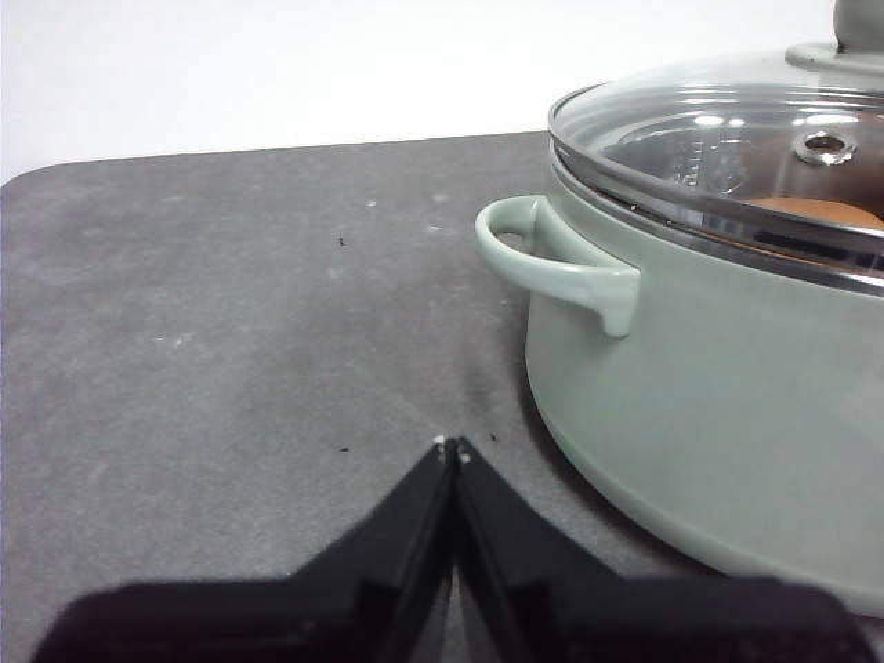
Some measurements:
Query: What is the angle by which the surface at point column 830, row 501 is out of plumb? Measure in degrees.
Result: approx. 3°
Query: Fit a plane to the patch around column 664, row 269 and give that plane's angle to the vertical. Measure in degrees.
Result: approx. 0°
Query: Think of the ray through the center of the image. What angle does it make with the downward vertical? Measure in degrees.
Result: approx. 57°
